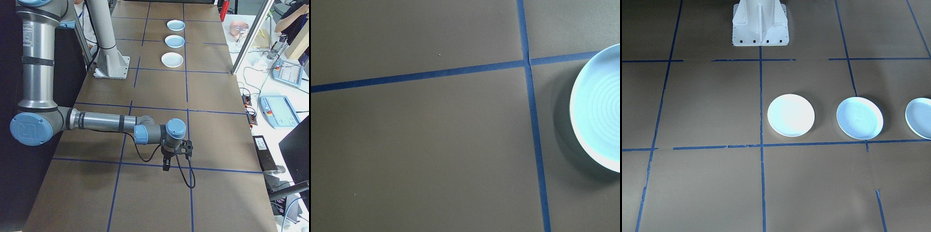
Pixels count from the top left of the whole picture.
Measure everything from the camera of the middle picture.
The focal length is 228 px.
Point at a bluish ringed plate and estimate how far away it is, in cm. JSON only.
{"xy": [600, 111], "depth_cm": 33.8}
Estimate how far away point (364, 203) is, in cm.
34.3
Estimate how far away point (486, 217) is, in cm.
34.1
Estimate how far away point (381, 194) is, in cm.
34.3
